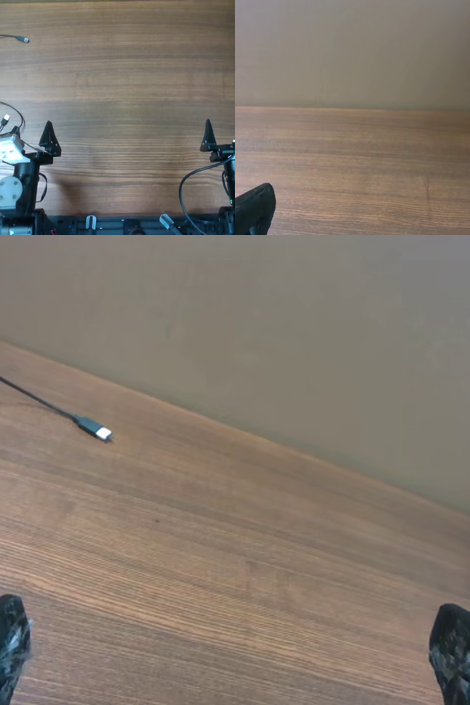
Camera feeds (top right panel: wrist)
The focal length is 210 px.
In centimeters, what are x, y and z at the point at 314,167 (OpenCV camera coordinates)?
(-6.9, 9.4, 40.5)

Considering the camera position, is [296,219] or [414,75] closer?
[296,219]

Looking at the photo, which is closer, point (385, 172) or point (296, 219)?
point (296, 219)

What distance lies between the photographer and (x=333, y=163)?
415 millimetres

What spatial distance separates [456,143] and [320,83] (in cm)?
40.8

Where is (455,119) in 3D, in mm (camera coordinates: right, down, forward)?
(281, 6, 544)

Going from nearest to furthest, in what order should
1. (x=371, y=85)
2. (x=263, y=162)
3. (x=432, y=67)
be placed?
1. (x=263, y=162)
2. (x=432, y=67)
3. (x=371, y=85)

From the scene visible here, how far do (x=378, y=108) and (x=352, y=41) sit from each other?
0.206 metres

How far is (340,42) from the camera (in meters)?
0.576

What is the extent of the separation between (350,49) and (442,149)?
0.352 m

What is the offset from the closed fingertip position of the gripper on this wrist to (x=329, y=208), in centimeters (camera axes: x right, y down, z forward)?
(-4.5, 10.0, 22.4)

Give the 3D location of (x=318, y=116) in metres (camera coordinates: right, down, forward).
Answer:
(-0.093, -0.003, 0.605)

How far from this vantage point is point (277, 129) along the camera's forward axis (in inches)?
21.81

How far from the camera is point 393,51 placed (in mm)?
563

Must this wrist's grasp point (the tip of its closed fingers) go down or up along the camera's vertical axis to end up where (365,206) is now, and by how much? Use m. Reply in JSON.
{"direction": "down", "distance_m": 0.098}

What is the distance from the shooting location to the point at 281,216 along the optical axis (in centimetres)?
31.3

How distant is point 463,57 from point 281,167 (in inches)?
20.32

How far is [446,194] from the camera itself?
319 mm

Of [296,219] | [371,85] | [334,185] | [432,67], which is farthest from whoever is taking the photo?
[371,85]

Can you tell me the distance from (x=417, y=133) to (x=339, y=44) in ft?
1.033

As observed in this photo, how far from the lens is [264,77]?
66.1cm

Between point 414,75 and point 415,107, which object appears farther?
point 415,107

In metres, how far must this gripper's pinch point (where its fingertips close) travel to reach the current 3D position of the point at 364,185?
0.273

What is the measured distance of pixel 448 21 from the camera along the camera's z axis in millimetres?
506

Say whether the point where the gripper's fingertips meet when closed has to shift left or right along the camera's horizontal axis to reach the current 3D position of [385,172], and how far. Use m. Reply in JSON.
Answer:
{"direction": "right", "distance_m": 0.049}

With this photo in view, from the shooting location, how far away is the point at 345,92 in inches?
25.17

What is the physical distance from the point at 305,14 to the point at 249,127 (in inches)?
12.63
